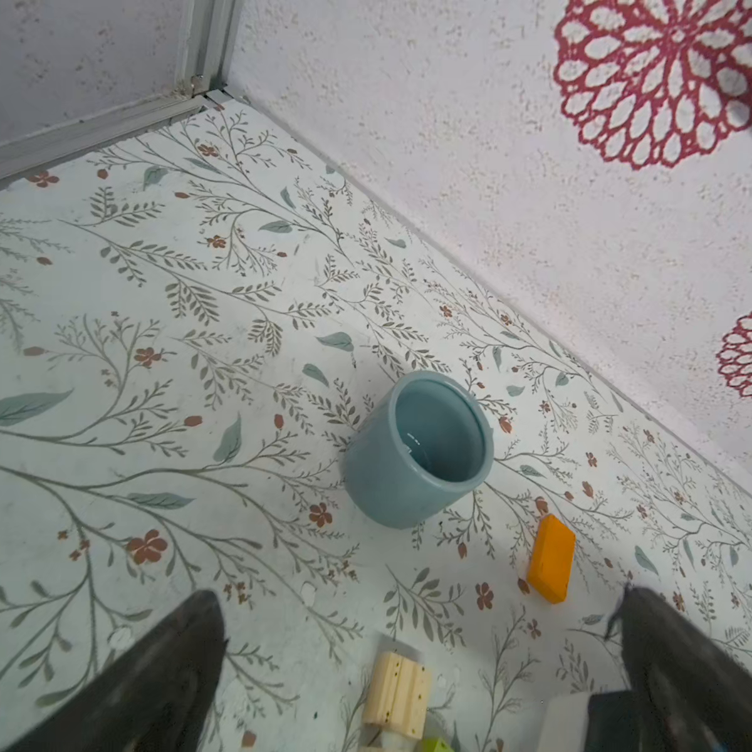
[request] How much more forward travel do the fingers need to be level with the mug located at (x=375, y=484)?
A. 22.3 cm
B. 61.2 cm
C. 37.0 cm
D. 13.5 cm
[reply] D. 13.5 cm
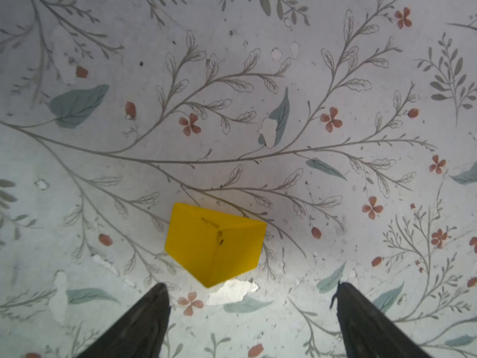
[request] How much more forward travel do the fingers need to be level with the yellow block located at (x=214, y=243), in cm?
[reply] 1.2 cm
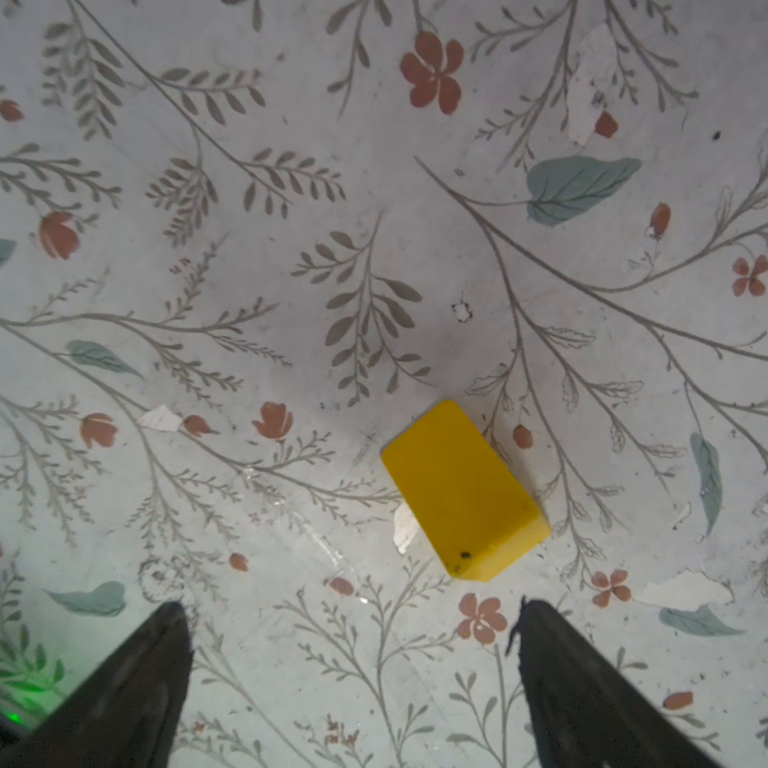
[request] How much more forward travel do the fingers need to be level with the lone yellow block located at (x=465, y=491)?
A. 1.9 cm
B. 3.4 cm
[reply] B. 3.4 cm
